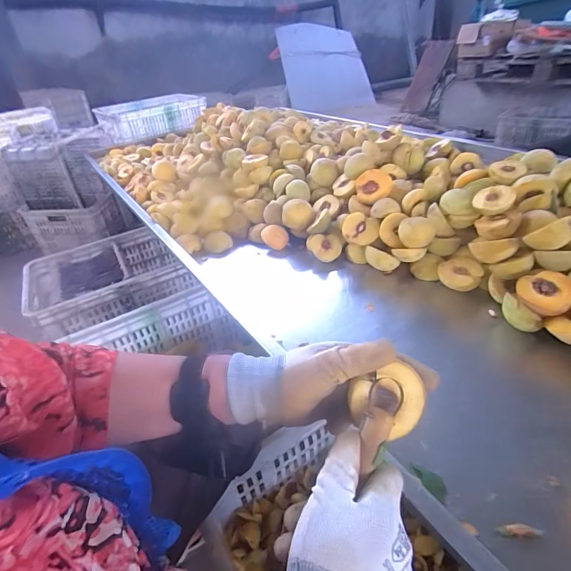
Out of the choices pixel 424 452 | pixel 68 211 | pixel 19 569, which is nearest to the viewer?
pixel 19 569

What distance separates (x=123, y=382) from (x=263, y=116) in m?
1.078

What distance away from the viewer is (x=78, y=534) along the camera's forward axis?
0.221m

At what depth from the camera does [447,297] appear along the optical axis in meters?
0.657

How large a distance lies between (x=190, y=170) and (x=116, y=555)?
3.410 ft

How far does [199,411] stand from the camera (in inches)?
12.42

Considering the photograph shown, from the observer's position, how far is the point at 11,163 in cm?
139.4

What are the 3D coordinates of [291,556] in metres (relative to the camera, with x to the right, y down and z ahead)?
(0.004, 0.173, 0.229)

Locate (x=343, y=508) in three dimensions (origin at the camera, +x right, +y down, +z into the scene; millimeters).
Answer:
(38, 146, 235)

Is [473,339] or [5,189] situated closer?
[473,339]

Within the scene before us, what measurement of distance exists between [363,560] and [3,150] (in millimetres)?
1782

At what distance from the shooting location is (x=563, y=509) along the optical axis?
35.6 centimetres

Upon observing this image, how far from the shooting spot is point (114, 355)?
0.333 meters

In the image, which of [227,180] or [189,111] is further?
[189,111]

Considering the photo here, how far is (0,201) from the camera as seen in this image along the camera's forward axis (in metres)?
1.490

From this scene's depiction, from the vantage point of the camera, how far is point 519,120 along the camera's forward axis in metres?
2.079

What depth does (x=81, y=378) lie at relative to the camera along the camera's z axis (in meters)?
0.309

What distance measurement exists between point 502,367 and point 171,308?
2.367ft

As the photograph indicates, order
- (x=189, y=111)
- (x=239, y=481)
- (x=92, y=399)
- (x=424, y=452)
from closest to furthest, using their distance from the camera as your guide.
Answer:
(x=92, y=399)
(x=424, y=452)
(x=239, y=481)
(x=189, y=111)

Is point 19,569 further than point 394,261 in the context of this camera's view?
No

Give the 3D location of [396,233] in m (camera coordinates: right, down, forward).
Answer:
(0.216, -0.102, 0.703)

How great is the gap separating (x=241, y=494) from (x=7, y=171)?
1.544 metres

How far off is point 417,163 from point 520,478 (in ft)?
2.262
